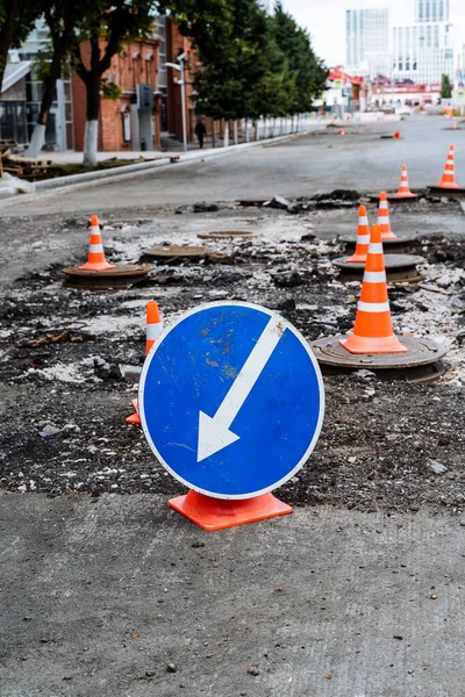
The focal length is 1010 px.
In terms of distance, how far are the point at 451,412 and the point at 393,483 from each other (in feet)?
4.19

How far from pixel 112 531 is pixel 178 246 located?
9325 mm

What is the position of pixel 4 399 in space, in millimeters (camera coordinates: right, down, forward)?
(-1497, 331, 6598)

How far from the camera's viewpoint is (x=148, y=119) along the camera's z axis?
59562mm

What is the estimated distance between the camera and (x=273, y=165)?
33.7 meters

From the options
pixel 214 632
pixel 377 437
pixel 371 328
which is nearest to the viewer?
pixel 214 632

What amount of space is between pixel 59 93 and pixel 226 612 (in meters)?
50.9

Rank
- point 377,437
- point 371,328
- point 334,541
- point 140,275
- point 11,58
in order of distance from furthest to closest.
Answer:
point 11,58, point 140,275, point 371,328, point 377,437, point 334,541

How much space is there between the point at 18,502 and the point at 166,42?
68946 mm

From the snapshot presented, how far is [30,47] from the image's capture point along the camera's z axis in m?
52.8

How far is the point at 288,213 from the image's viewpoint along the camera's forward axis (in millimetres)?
18359

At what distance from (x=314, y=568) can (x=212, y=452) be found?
0.65 m

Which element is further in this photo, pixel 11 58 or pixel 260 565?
pixel 11 58

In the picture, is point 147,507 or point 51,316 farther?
point 51,316

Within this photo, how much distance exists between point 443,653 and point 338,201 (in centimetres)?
1698

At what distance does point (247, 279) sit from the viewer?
1104 centimetres

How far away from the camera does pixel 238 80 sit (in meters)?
52.4

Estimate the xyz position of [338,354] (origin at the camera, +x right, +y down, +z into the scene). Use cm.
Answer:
(76, 5, 716)

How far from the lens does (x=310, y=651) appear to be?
3.31 metres

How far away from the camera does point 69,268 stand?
1152 centimetres

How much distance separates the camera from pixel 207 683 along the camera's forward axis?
3.15 meters

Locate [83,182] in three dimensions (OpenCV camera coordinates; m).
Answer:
(-4.20, -4.66, 28.31)

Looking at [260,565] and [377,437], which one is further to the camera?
[377,437]
